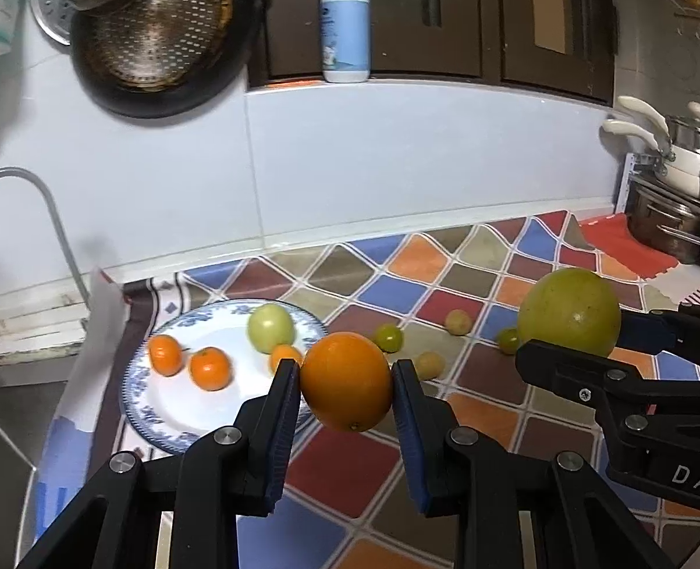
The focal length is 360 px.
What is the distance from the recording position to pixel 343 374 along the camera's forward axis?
0.340 ft

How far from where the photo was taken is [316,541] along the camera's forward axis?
0.189 m

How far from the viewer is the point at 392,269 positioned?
0.477m

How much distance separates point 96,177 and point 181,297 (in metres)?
0.191

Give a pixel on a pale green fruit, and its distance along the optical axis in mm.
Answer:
(270, 328), 333 mm

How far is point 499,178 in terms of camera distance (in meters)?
0.508

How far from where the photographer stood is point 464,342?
353 mm

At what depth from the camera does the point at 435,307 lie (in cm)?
40.7

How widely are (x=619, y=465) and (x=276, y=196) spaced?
42.8 cm

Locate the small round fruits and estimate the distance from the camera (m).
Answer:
(388,337), 0.338 m

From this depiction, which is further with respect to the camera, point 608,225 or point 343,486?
point 608,225

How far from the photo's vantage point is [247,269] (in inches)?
16.98

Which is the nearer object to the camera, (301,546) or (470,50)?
(301,546)

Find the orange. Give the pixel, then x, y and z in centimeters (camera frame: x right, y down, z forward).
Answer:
[347,381], at (-0.1, 2.9, 10.3)

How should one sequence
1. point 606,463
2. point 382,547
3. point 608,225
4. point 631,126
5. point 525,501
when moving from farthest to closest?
point 608,225
point 631,126
point 606,463
point 382,547
point 525,501

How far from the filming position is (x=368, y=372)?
0.106 m

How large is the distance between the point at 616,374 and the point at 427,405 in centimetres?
7.0

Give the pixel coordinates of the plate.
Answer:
(156, 416)

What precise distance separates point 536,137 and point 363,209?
317 mm

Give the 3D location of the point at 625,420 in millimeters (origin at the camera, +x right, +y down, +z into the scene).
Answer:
(80, 40, 75)

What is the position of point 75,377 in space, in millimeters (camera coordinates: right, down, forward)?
(-270, 94, 267)
